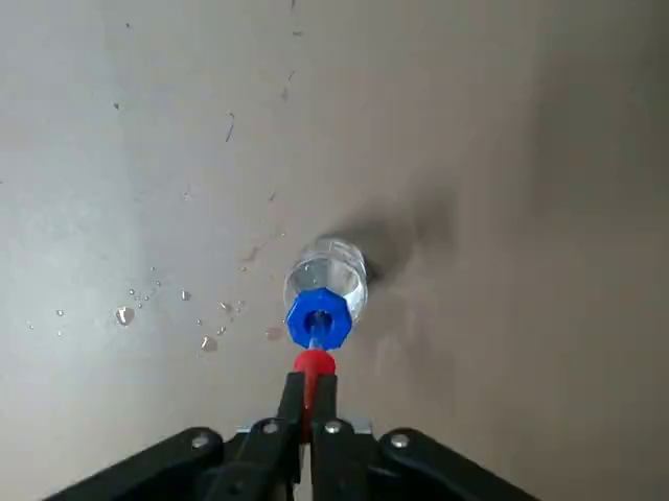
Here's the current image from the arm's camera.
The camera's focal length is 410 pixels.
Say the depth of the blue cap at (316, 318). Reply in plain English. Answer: Along the camera's viewing axis, the blue cap at (316, 318) is 22.9 centimeters out.
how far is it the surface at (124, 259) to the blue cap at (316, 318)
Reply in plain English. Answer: The surface at (124, 259) and the blue cap at (316, 318) sit about 19.2 centimeters from each other.
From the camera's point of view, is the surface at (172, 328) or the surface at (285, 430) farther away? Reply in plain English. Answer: Depth comparison of the surface at (285, 430) and the surface at (172, 328): the farther is the surface at (172, 328).
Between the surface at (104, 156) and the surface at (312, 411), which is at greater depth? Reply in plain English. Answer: Of the surface at (104, 156) and the surface at (312, 411), the camera is farther from the surface at (104, 156).
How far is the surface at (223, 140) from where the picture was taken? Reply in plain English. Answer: The estimated depth of the surface at (223, 140) from the camera is 30.3 centimeters.
